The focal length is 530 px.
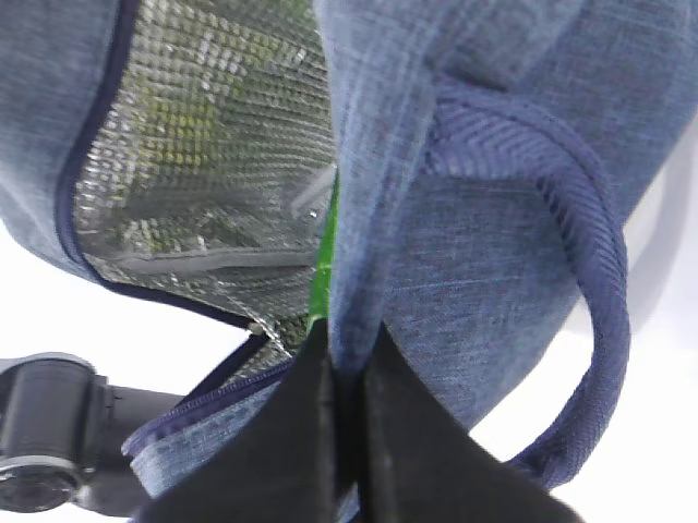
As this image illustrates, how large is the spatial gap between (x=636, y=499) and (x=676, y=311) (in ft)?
0.234

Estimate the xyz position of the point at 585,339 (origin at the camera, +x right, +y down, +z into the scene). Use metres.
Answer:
(0.099, 0.041, 0.230)

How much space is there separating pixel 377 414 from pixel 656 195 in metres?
0.190

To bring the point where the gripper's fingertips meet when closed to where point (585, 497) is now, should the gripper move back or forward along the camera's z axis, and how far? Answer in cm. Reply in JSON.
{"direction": "forward", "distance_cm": 9.6}

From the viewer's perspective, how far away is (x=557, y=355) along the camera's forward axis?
240 mm

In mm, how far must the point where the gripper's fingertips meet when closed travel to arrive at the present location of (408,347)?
17

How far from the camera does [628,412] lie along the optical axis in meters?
0.208

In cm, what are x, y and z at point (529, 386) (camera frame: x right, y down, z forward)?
(8.2, 6.7, 24.9)

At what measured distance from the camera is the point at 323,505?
0.058m

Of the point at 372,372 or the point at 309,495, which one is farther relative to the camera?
the point at 372,372

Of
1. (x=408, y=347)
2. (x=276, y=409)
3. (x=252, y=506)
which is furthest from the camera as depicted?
(x=408, y=347)

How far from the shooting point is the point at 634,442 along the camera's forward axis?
20.4 centimetres

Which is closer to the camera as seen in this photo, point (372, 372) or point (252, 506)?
point (252, 506)

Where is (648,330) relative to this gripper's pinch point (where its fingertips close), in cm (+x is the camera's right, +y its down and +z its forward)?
(11.6, 0.9, 8.8)

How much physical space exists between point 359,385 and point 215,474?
0.112ft

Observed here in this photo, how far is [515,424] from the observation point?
9.88 inches

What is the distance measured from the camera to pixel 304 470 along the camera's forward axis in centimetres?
6.5

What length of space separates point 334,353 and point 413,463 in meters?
0.033

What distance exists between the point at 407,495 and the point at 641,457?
0.181m

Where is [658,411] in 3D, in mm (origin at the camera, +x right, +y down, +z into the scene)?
(113, 62, 199)

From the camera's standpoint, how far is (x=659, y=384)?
20.1 centimetres

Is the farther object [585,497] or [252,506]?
[585,497]

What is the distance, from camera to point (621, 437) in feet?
0.685

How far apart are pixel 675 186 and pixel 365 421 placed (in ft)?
0.625

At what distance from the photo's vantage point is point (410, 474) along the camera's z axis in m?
0.064

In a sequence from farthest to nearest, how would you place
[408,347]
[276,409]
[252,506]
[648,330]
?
[648,330] > [408,347] > [276,409] > [252,506]
